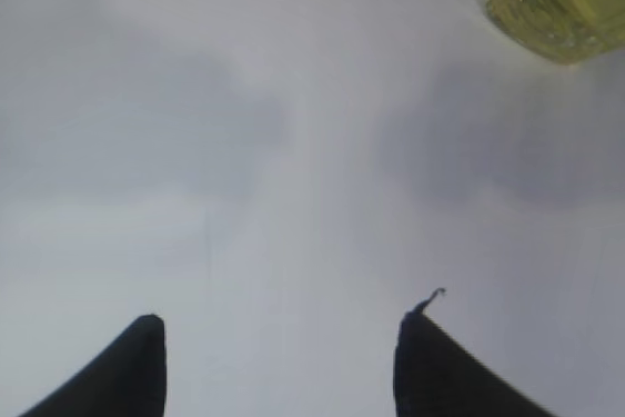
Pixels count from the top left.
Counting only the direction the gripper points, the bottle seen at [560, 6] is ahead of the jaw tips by 5.1 inches.
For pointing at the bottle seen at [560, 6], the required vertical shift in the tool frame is up.
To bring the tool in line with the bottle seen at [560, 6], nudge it right.
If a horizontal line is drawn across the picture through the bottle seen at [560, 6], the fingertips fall below it.
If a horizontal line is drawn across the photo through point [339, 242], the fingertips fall below it.
